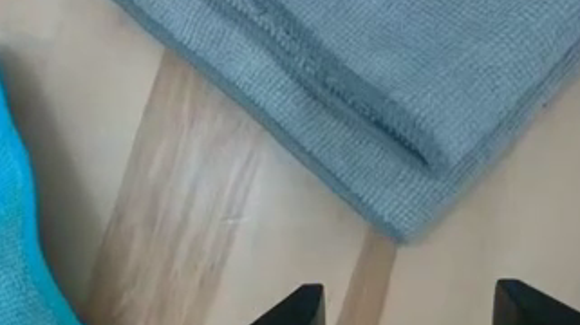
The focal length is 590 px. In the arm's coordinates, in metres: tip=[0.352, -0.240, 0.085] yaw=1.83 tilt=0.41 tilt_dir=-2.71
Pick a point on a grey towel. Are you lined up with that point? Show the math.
Grey towel: pixel (389, 4)
Spot straight below the gripper: (403, 278)
Error right in the picture ≈ -0.004 m
Error up in the picture ≈ 0.093 m
Picture right, in the arm's axes = (cos(yaw), sin(yaw)) = (cos(1.83), sin(1.83)) = (-0.256, 0.967)
Picture up, in the arm's axes = (-sin(yaw), cos(yaw)) = (-0.967, -0.256)
Move = error right · picture right + error up · picture up = -0.004 · (-0.256, 0.967) + 0.093 · (-0.967, -0.256) = (-0.089, -0.028) m
Goal = tip + move = (0.352, -0.240) + (-0.089, -0.028) = (0.263, -0.268) m
Length of the move = √((-0.089)² + (-0.028)²) = 0.093 m
Lined up (within 0.02 m)? 0.093 ≥ 0.02, so no
